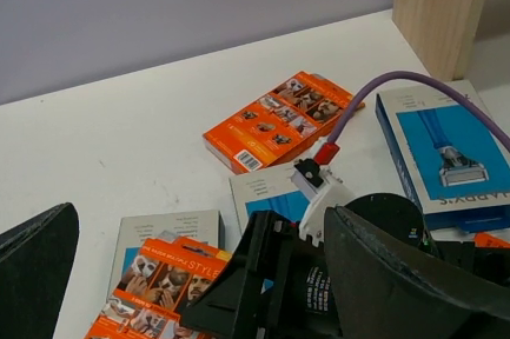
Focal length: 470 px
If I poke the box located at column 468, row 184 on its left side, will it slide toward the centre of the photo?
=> no
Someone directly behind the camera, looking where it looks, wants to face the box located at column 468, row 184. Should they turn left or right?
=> right
